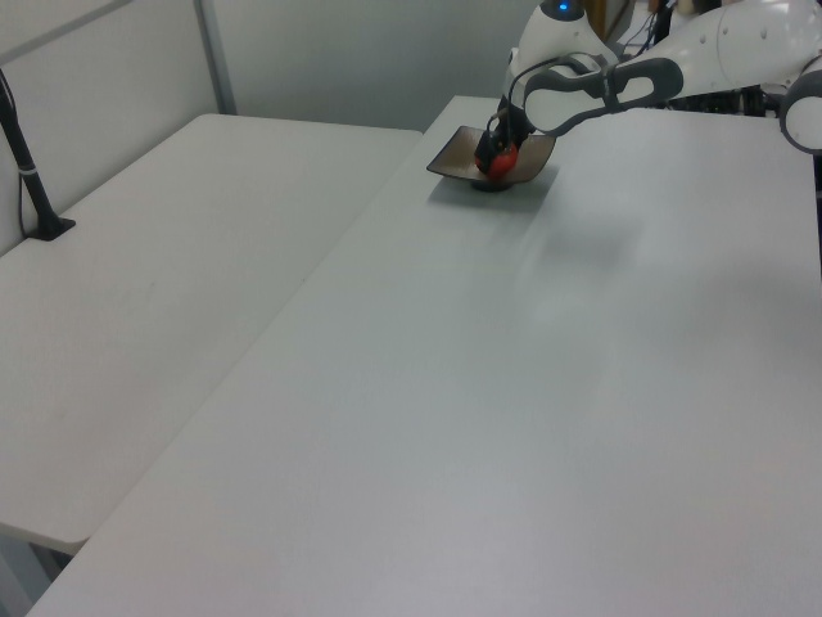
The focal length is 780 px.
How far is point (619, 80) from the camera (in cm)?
111.0
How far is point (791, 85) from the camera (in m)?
1.027
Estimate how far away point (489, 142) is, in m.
1.408
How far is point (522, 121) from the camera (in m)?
1.382
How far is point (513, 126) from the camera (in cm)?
139.6
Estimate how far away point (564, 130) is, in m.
1.215
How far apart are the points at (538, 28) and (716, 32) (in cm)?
29.2
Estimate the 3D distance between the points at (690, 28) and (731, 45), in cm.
7.3
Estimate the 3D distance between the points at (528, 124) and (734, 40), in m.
0.432
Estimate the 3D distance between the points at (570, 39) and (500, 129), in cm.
23.3
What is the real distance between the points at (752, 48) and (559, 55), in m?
0.328
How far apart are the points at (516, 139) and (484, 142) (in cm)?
12.1
